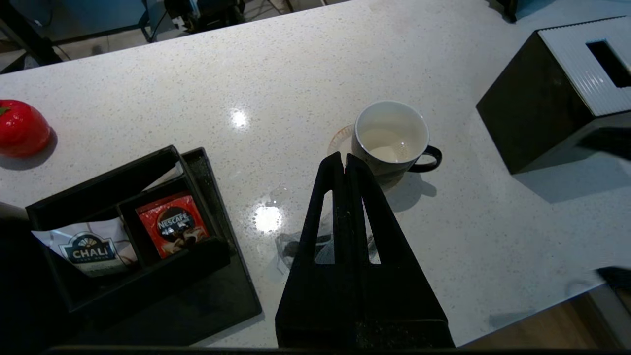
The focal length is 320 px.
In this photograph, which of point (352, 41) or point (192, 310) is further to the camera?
point (352, 41)

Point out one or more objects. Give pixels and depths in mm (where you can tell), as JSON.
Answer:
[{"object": "black tissue box", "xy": [556, 88], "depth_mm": 367}, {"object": "tea bag", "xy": [322, 247]}, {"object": "cup", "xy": [391, 138], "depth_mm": 423}]

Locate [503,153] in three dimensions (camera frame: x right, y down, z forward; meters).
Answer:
(0.291, -0.041, 0.485)

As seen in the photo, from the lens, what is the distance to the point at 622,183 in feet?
1.587

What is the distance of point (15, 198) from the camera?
44.3 cm

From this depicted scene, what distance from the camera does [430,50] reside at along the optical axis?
57.6 cm

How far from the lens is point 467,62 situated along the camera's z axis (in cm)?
56.7

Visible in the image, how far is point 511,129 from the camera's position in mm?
457

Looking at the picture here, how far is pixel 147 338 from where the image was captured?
379mm

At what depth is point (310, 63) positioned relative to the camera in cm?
55.4

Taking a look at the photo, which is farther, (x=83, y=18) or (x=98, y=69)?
(x=83, y=18)

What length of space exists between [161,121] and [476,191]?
0.492 meters

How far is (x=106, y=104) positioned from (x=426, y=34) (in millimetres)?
567

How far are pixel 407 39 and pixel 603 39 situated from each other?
287mm

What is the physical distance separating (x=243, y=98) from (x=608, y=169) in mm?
589

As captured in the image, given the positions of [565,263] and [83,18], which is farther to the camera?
[83,18]

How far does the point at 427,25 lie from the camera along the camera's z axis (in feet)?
1.970

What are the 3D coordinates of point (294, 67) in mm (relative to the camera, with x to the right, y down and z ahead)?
(-33, -193, 549)
